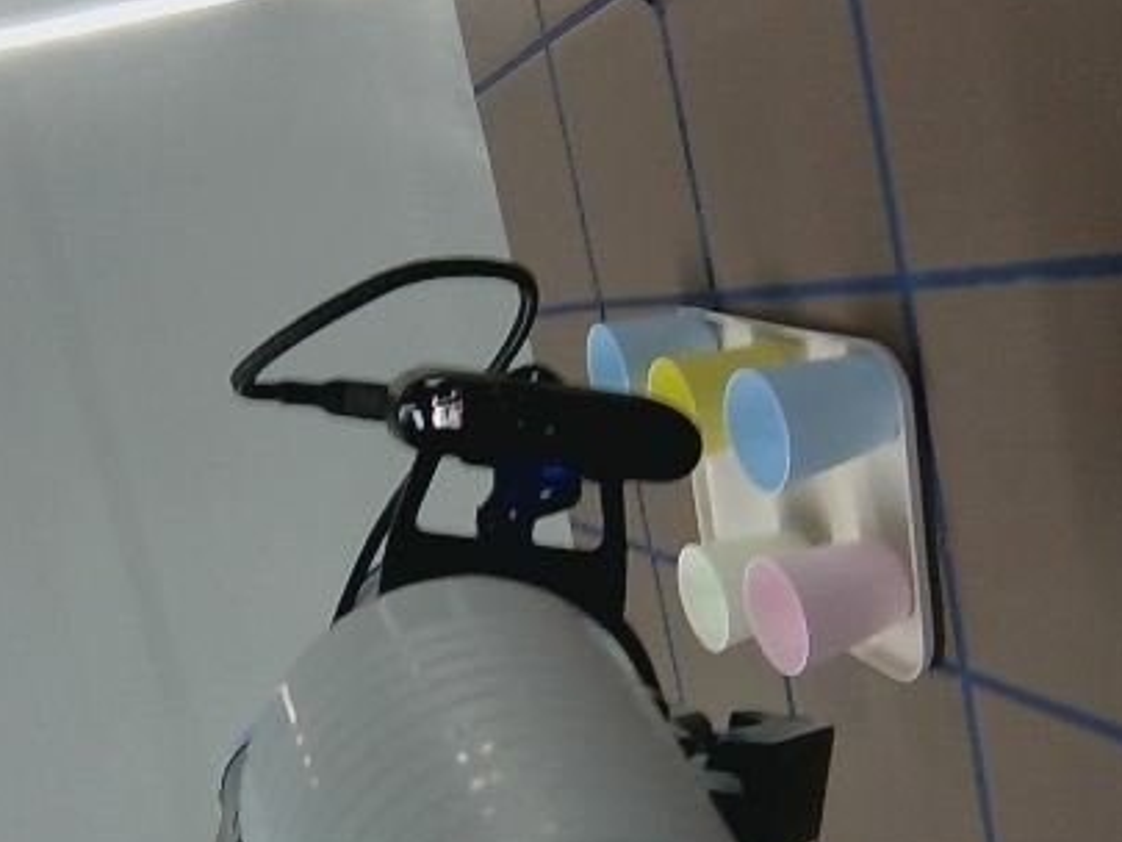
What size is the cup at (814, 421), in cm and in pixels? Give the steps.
Physical span ~ 10.2 cm
Edges: (732, 436), (901, 407)
Span in the image = sqrt((901 - 732)**2 + (436 - 407)**2) = 171 px
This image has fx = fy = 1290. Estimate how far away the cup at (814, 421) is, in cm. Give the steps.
Depth = focal length * physical span / span in the image = 1290 * 10.2 / 171 = 76.9 cm
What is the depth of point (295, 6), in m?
1.60
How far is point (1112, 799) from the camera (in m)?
0.68
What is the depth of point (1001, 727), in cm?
76.0
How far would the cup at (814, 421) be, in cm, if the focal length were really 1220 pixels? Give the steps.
Depth = focal length * physical span / span in the image = 1220 * 10.2 / 171 = 72.8 cm
